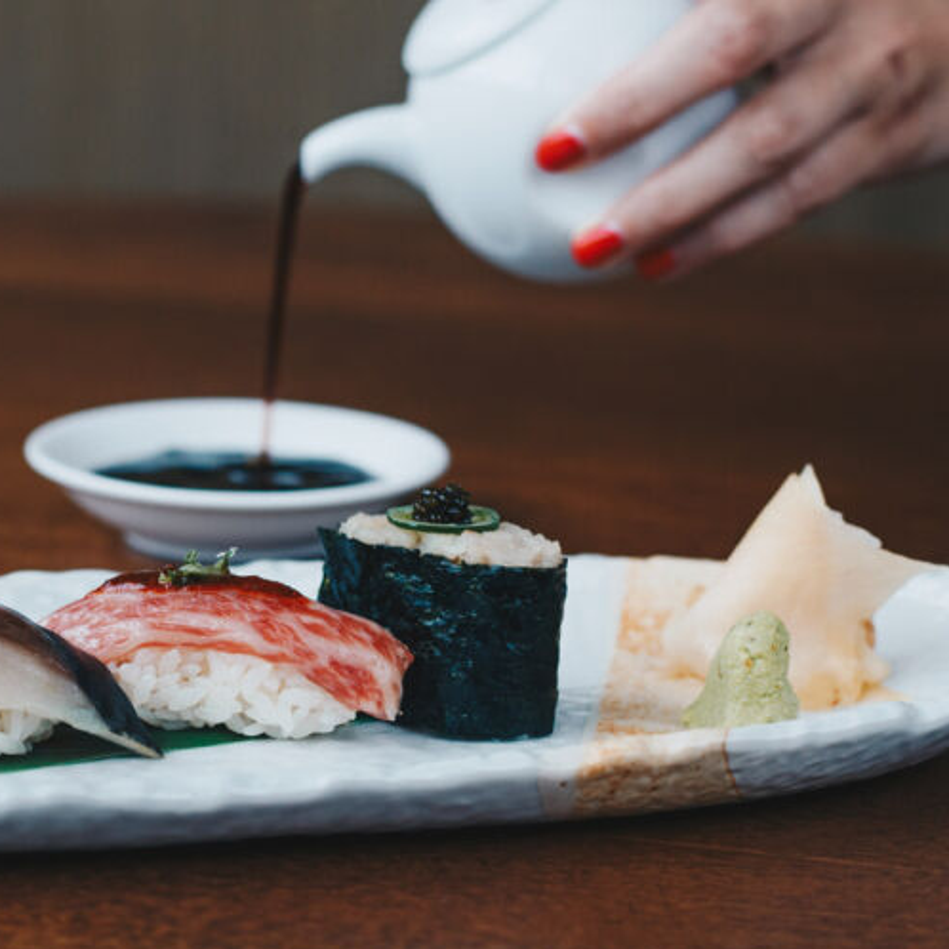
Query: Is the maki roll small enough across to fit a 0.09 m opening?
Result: Yes.
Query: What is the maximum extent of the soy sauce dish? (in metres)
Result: Lengthwise, the soy sauce dish comes in at around 0.093 m.
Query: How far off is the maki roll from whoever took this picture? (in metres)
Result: The range from the camera to the maki roll is 0.510 m.
